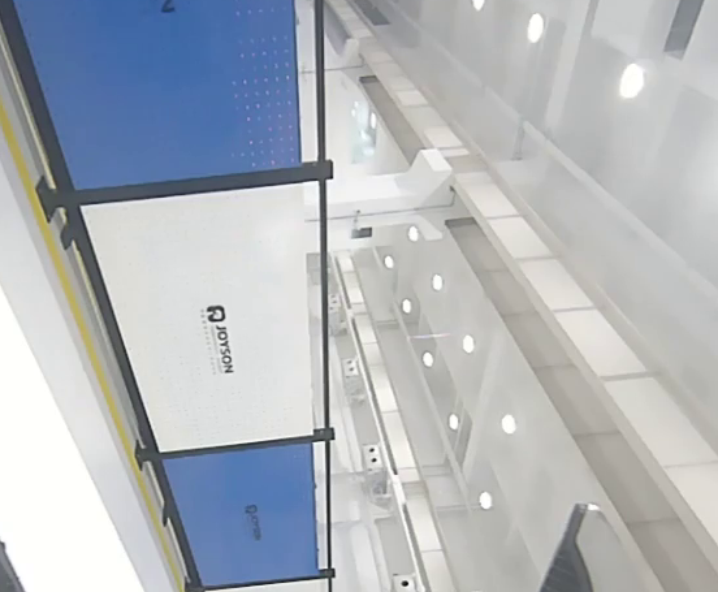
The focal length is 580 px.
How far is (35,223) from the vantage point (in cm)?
180.0

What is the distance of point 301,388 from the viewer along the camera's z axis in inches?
81.76

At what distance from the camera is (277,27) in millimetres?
1755

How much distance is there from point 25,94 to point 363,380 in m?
4.401

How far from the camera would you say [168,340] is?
1.928 m

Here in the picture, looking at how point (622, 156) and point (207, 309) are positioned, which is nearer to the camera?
point (207, 309)

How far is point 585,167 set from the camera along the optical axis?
561.8 cm

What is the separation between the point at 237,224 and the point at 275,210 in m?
0.126

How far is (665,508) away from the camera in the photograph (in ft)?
12.501

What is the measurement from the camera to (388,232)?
6544 mm

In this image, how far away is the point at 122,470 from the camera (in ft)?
6.625

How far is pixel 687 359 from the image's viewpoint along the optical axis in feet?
14.498

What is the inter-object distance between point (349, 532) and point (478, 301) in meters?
2.414

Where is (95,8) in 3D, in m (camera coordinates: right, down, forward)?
(-0.693, -0.695, 1.623)

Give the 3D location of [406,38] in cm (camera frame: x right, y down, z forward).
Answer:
(41.9, -285.4, 817.3)

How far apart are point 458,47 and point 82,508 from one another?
7.456 metres

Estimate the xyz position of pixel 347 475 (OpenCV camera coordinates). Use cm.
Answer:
(-10.9, 164.7, 499.6)

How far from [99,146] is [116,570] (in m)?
1.477

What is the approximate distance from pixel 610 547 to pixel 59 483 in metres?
0.498

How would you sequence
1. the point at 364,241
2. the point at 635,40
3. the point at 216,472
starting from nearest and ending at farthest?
the point at 216,472 < the point at 635,40 < the point at 364,241

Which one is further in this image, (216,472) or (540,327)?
(540,327)

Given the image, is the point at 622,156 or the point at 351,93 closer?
the point at 622,156

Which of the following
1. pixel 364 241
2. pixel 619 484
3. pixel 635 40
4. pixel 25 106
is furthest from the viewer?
pixel 364 241
